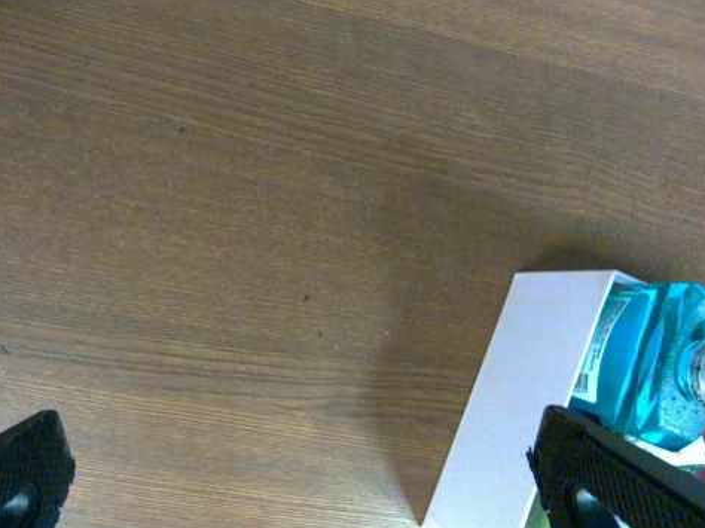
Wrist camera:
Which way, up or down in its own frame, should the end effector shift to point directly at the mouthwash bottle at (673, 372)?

down

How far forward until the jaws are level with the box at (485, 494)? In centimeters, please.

12.5 centimeters

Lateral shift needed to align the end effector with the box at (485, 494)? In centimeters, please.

10.7 centimeters to the right

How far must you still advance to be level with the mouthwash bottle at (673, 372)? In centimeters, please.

9.5 centimeters

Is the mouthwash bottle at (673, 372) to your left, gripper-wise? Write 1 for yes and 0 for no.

0

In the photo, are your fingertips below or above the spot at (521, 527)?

above

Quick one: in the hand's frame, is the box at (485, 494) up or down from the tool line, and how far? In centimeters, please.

17.6 centimeters down

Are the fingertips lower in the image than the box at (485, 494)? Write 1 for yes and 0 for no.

0

